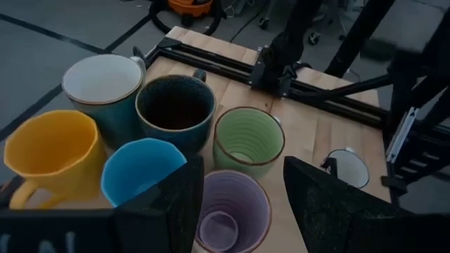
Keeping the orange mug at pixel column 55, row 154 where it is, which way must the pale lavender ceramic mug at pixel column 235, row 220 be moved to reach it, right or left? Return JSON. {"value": "left"}
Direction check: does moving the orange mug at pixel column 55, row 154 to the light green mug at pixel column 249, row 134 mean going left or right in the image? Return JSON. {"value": "right"}
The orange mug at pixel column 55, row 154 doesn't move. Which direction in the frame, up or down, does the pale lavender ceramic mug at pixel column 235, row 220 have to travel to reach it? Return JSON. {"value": "up"}
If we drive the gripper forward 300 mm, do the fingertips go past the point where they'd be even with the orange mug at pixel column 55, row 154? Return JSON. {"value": true}
